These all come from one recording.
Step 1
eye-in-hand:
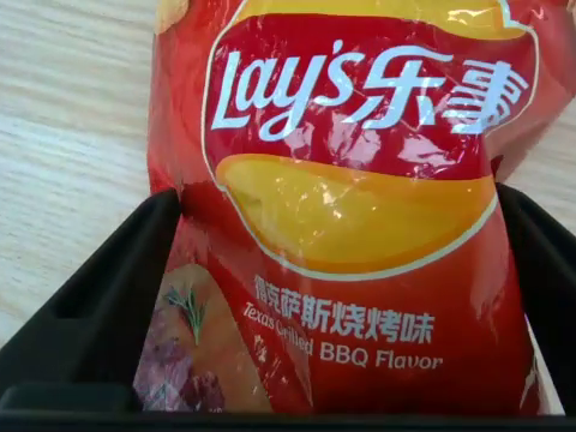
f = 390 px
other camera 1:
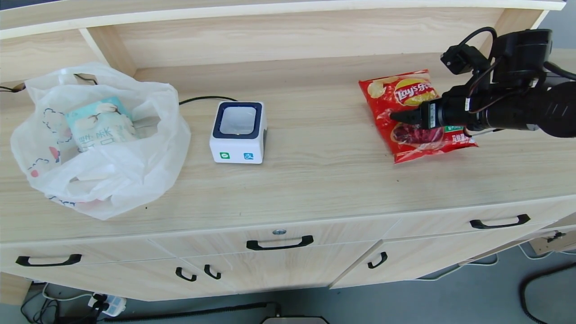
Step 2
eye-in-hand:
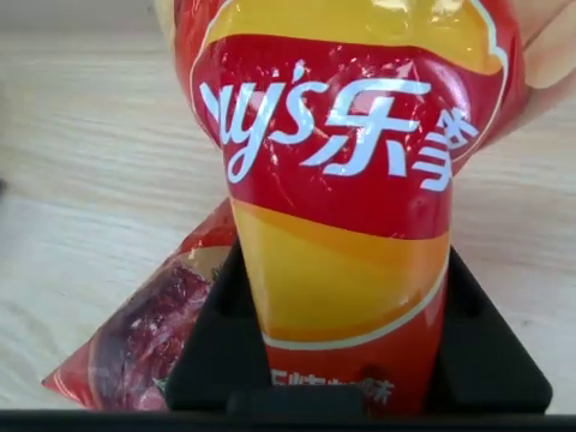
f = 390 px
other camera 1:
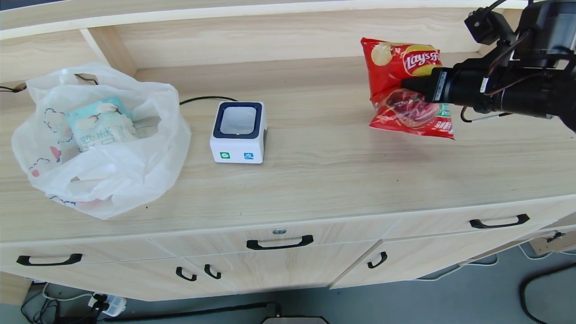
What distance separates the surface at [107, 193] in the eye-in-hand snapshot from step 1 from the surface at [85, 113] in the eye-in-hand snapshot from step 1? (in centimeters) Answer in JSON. {"answer_cm": 4.1}
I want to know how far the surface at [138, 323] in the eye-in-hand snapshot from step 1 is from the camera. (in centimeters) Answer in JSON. {"answer_cm": 9.2}
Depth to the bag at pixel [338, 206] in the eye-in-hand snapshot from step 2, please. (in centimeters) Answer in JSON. {"answer_cm": 6.3}
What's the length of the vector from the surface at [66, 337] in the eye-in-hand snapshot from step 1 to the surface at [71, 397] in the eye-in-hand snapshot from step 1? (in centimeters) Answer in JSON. {"answer_cm": 1.6}
